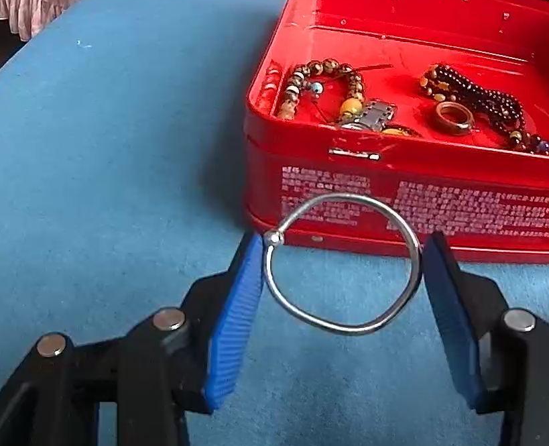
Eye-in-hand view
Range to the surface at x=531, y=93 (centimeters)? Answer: Around 27.3 cm.
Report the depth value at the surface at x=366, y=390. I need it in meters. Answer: Maybe 0.142 m.
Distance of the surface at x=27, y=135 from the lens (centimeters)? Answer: The camera is 22.5 cm from the surface at x=27, y=135.
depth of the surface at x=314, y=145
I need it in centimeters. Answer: About 13.7 cm.
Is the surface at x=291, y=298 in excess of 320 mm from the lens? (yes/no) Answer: no
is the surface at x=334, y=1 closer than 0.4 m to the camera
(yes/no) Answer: yes
